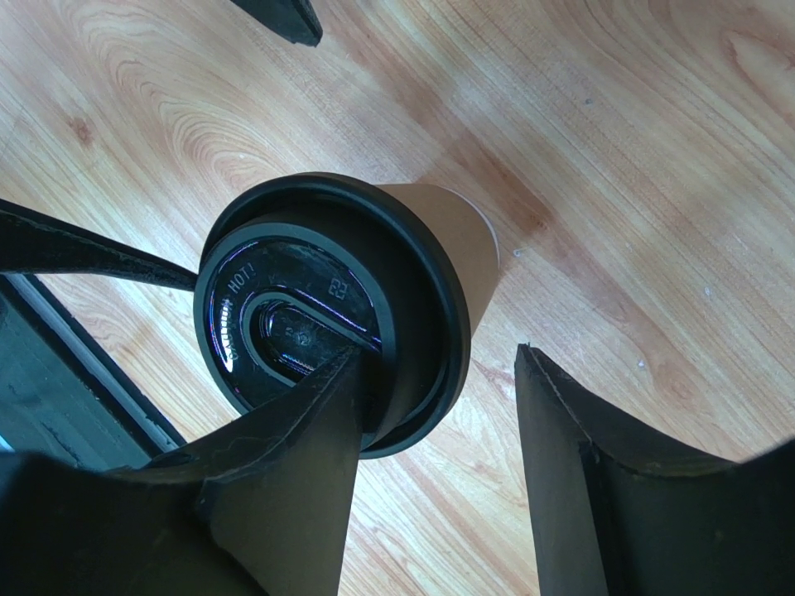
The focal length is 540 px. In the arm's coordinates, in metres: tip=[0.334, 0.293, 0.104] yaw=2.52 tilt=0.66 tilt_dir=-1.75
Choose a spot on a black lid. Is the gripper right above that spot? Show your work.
Black lid: pixel (327, 271)
Spot straight below the gripper: (438, 357)
Gap right in the picture ≈ -0.024 m
Gap up in the picture ≈ 0.027 m
Picture right, in the arm's axes = (cos(yaw), sin(yaw)) = (cos(2.52), sin(2.52)) = (-0.813, 0.582)
Picture up, in the arm's axes = (-sin(yaw), cos(yaw)) = (-0.582, -0.813)
Move = gap right · picture right + gap up · picture up = -0.024 · (-0.813, 0.582) + 0.027 · (-0.582, -0.813) = (0.004, -0.036) m
Target = tip + move = (0.334, 0.293) + (0.004, -0.036) = (0.338, 0.257) m
Distance to move = √(0.004² + (-0.036)²) = 0.036 m
Lined up (within 0.02 m)? 0.036 ≥ 0.02, so no
